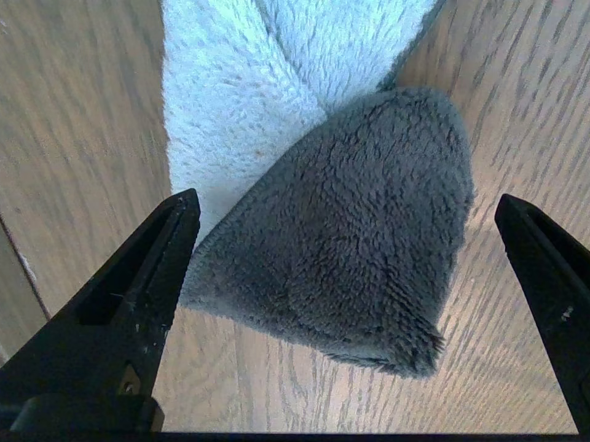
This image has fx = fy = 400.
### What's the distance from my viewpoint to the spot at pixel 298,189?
12.1 cm.

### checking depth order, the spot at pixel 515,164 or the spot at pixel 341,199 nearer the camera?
The spot at pixel 341,199.

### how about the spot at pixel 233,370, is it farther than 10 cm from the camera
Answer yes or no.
Yes.

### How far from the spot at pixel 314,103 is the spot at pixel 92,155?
10.1 cm.

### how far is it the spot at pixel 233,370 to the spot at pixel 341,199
17.5 cm.

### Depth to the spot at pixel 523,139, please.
14.5 cm.

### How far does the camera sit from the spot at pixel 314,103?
12.5 cm.

